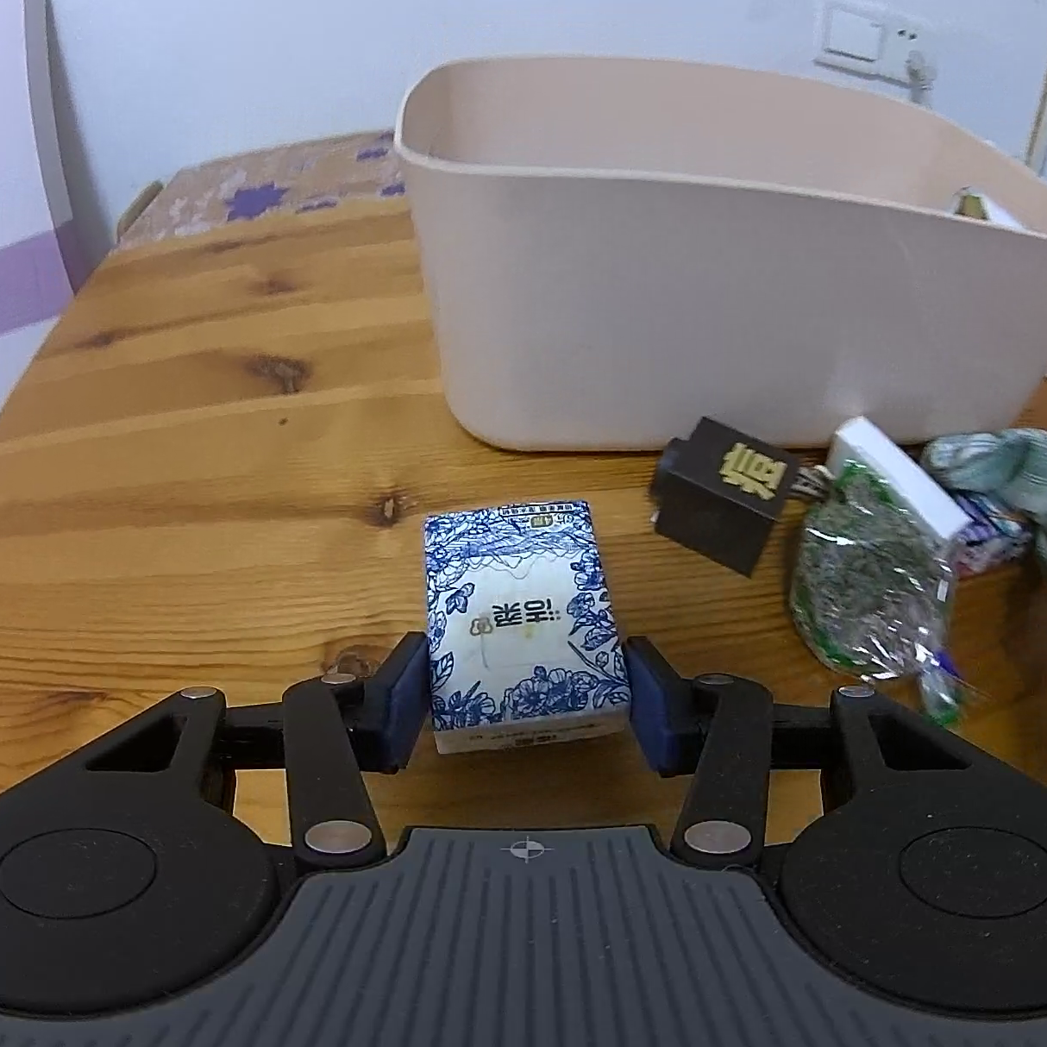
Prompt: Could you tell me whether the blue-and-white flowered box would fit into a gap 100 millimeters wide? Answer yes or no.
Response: Yes.

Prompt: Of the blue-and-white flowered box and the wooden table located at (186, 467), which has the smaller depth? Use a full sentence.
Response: Comparing the blue-and-white flowered box with the wooden table, the nearer to the camera is the blue-and-white flowered box.

